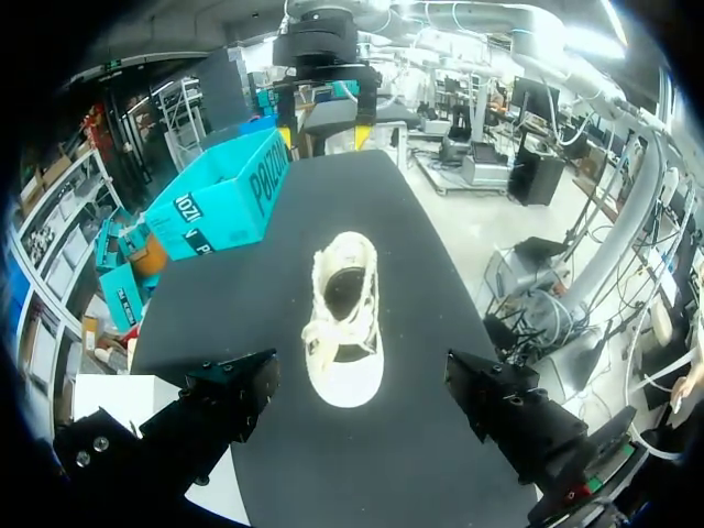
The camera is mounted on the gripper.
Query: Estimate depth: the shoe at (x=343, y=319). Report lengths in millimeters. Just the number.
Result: 271
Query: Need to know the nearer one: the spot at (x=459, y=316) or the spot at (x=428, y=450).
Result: spot at (x=428, y=450)
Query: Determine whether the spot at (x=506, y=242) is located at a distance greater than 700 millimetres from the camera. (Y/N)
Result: Y
